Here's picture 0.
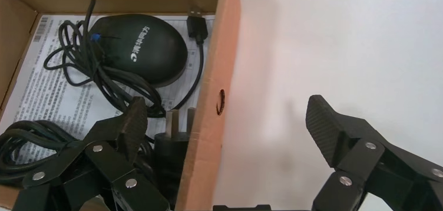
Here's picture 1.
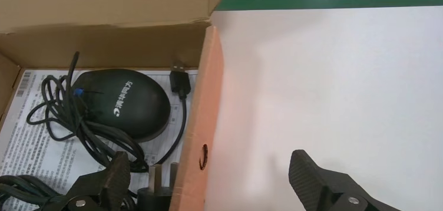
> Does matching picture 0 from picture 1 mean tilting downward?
yes
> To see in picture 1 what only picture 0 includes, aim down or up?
down
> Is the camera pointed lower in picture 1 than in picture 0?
no
